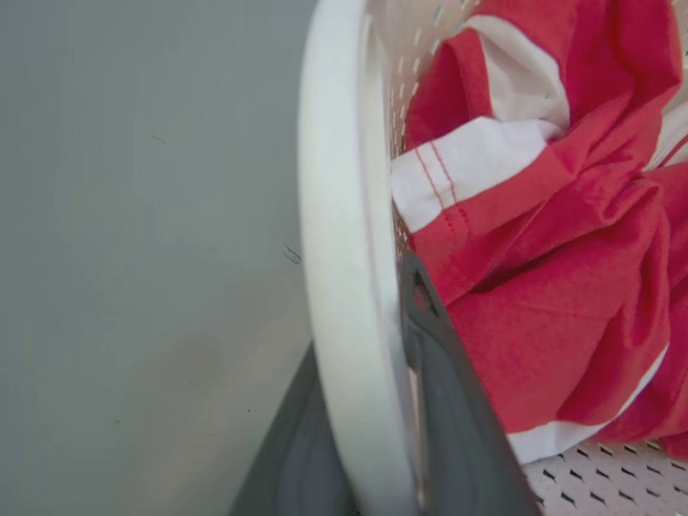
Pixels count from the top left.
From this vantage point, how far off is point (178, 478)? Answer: Close to 21.2 centimeters.
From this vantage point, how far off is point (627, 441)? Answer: Close to 12.9 centimeters.
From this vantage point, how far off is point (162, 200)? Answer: Close to 21.9 centimeters.
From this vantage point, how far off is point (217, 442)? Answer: Close to 21.2 centimeters.
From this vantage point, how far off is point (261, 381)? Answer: Close to 21.1 centimeters.
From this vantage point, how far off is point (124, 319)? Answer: Close to 21.8 centimeters.
